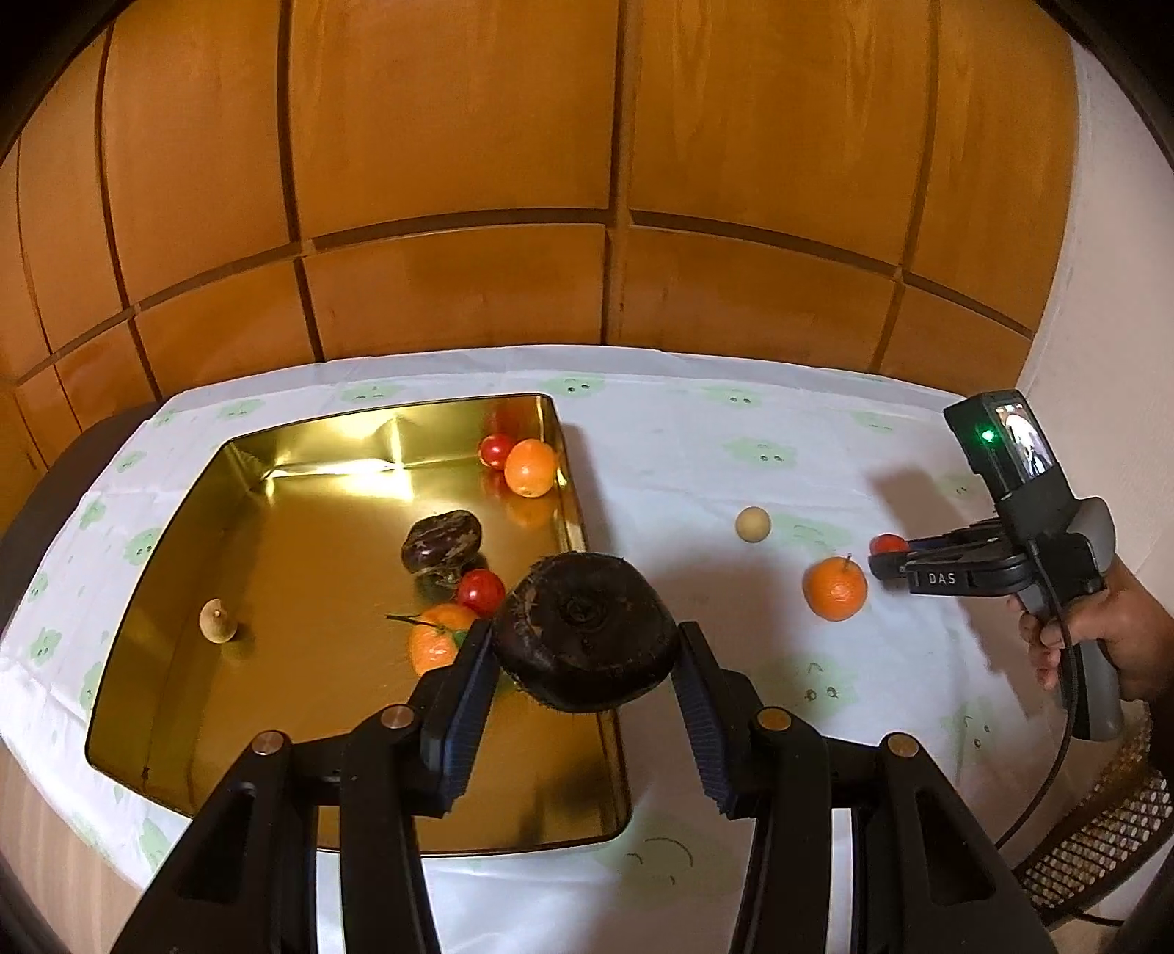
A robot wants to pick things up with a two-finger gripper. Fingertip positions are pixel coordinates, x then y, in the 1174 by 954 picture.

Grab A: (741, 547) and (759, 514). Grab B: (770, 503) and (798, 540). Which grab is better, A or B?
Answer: A

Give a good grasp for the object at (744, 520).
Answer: [[736, 511], [764, 550]]

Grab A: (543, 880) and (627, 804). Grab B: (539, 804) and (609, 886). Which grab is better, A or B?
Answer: B

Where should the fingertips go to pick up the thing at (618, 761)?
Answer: [[539, 813], [610, 879]]

